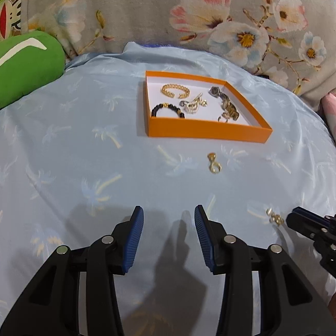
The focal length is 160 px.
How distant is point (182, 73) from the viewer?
0.323 metres

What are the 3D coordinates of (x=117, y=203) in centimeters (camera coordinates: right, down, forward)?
(-4.7, 3.3, 14.0)

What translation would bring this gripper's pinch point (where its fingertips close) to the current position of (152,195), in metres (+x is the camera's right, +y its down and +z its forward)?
(-0.015, -0.009, 0.021)

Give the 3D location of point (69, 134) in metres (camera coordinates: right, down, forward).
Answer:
(-0.139, -0.047, 0.189)

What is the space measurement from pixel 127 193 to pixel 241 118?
0.260 metres

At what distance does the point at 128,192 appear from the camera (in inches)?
5.91

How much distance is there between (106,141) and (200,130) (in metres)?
0.124

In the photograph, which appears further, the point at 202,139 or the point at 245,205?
the point at 202,139

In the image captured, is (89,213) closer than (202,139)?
Yes

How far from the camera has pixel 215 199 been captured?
15.8 centimetres

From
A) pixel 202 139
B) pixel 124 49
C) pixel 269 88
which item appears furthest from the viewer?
pixel 269 88

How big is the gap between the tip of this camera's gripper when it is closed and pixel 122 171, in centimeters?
6.6

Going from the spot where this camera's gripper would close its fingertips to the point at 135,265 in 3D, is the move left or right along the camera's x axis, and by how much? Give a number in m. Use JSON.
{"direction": "left", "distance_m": 0.025}

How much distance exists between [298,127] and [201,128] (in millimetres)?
334

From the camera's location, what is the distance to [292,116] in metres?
0.340

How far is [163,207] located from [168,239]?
31 millimetres

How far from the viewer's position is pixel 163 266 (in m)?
0.110

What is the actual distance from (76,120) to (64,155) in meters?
0.075

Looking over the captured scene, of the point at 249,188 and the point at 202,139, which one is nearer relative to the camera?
the point at 249,188

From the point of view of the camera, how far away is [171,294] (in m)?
0.095

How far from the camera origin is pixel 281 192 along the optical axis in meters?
0.178

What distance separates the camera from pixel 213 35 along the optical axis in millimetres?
366

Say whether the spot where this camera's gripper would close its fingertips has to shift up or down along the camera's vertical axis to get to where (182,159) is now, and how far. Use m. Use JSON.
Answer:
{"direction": "up", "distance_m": 0.044}

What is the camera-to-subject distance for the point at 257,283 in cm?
10.2

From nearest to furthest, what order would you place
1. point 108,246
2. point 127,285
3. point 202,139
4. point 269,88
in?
point 108,246 → point 127,285 → point 202,139 → point 269,88

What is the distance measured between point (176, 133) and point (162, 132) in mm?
19

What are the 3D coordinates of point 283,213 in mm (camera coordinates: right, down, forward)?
(146, 57, 156)
